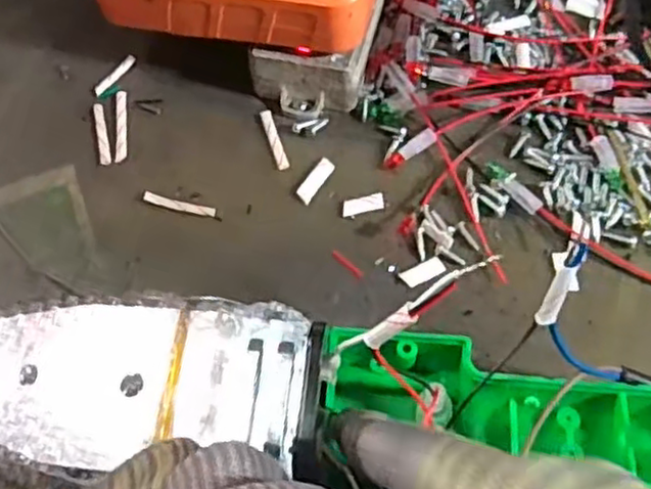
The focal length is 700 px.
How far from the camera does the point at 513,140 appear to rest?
1.095 ft

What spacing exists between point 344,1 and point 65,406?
19.2 centimetres

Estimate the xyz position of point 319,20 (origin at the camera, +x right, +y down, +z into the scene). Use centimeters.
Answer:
(-0.3, -9.5, 29.2)

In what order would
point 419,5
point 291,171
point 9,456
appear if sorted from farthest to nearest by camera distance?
point 419,5 > point 291,171 > point 9,456

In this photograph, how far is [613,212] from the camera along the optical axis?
0.314 meters

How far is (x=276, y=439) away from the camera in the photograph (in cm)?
24.2

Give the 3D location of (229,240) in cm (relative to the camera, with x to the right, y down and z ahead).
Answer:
(-4.3, -0.2, 31.3)

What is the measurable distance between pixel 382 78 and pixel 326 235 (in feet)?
0.288

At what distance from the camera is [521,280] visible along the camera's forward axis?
0.302m

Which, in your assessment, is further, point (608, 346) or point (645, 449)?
point (608, 346)

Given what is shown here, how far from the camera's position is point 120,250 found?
0.310m

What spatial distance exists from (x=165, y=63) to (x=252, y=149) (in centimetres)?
7.1

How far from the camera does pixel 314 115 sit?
0.336 metres

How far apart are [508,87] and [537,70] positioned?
0.017 m

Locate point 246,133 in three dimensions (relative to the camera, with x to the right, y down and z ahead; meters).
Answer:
(-0.038, -0.054, 0.335)

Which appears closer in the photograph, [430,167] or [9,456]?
[9,456]

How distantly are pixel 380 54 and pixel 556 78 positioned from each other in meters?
0.084

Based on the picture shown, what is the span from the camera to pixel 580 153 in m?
0.327

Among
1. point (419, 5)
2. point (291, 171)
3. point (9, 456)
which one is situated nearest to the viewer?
point (9, 456)

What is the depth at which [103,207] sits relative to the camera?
0.317 metres

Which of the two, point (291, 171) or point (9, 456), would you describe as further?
point (291, 171)

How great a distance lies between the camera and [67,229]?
1.030 feet

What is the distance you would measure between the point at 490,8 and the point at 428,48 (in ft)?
0.153
